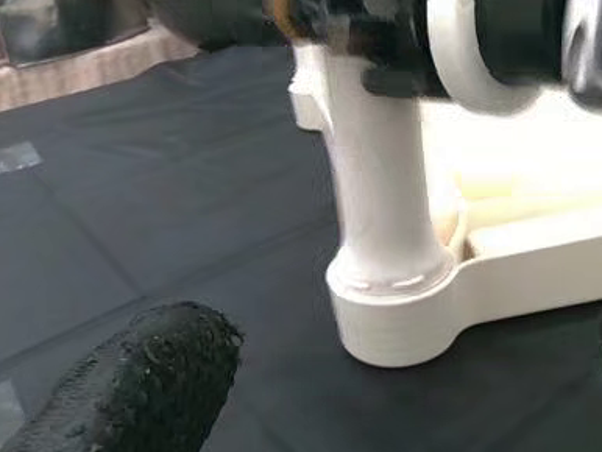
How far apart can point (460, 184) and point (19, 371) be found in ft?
0.733

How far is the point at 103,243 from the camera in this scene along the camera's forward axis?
39.1cm

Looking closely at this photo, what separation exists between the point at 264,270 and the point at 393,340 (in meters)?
0.109

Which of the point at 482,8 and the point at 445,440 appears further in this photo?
the point at 445,440

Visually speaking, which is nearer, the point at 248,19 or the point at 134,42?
the point at 248,19

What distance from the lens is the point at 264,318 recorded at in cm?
28.9

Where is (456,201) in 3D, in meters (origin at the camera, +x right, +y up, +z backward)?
(0.071, 0.011, -0.288)

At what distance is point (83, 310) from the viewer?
32.3 centimetres

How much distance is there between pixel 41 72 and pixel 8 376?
92.6 centimetres

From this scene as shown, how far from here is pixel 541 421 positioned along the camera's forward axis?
0.204m

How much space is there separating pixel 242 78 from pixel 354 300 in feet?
1.731

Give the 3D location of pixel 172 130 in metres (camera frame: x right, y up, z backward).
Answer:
(-0.112, 0.083, -0.580)

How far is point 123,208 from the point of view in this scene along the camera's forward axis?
0.436 m

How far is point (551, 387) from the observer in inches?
8.56

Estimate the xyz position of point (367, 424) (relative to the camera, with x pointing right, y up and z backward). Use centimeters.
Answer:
(2.3, -7.0, -21.8)

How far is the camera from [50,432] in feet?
0.214

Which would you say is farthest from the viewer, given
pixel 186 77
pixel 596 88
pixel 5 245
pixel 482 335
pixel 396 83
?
pixel 186 77

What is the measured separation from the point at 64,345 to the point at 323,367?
0.125 meters

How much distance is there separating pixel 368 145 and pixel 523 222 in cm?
10.1

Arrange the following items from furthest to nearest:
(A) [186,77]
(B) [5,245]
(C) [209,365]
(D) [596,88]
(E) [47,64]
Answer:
(E) [47,64] → (A) [186,77] → (B) [5,245] → (D) [596,88] → (C) [209,365]

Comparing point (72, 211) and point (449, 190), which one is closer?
point (449, 190)

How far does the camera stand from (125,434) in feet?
0.221

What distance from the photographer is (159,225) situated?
1.317ft
